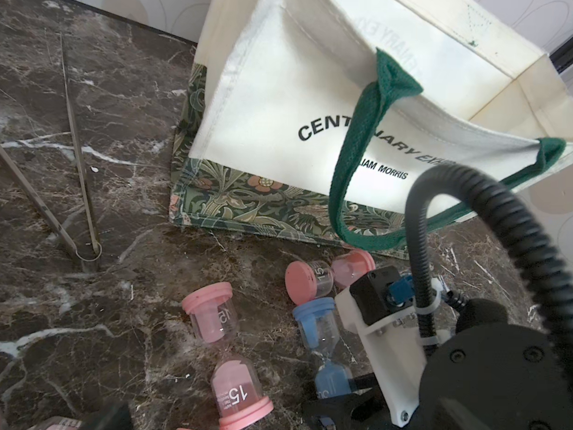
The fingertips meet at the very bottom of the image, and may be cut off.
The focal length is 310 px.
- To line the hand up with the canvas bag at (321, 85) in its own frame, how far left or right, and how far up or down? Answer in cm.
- To center the canvas bag at (321, 85) on the tool axis, the gripper moves 2.8 cm to the right and 8.1 cm up.
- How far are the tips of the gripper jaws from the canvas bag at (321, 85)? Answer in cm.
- The straight-line distance between the gripper tips and the canvas bag at (321, 85) is 19.1 cm.
